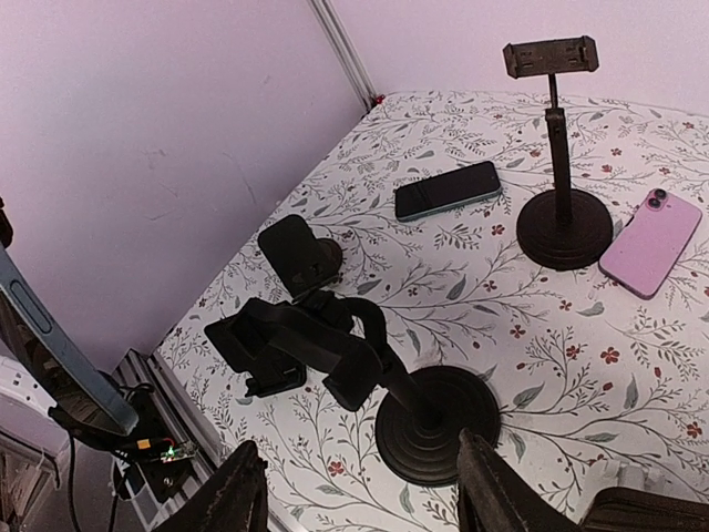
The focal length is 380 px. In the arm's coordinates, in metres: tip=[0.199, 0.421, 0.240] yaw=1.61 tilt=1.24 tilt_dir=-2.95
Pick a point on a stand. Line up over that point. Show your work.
Stand: at (432, 403)
Spot straight below the gripper: (483, 510)
Error right in the image ≈ -0.022 m
Error up in the image ≈ 0.087 m
Image right, in the arm's axes = (cos(yaw), sin(yaw)) = (cos(1.61), sin(1.61)) = (-0.039, 0.999)
Image up, in the arm's axes = (-sin(yaw), cos(yaw)) = (-0.999, -0.039)
Move = error right × image right + error up × image up = -0.022 × (-0.039, 0.999) + 0.087 × (-0.999, -0.039) = (-0.086, -0.025) m
Goal = tip + move = (0.199, 0.421) + (-0.086, -0.025) = (0.113, 0.396) m
Length of the move = √((-0.086)² + (-0.025)²) = 0.090 m
Already lined up (within 0.02 m)? 0.090 ≥ 0.02, so no
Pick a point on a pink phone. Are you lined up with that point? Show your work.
Pink phone: at (640, 257)
Spot straight below the gripper: (483, 510)
Error right in the image ≈ 0.211 m
Error up in the image ≈ 0.183 m
Image right, in the arm's axes = (cos(yaw), sin(yaw)) = (cos(1.61), sin(1.61)) = (-0.039, 0.999)
Image up, in the arm's axes = (-sin(yaw), cos(yaw)) = (-0.999, -0.039)
Move = error right × image right + error up × image up = 0.211 × (-0.039, 0.999) + 0.183 × (-0.999, -0.039) = (-0.191, 0.204) m
Goal = tip + move = (0.199, 0.421) + (-0.191, 0.204) = (0.008, 0.625) m
Length of the move = √((-0.191)² + 0.204²) = 0.279 m
Lined up (within 0.02 m)? 0.279 ≥ 0.02, so no
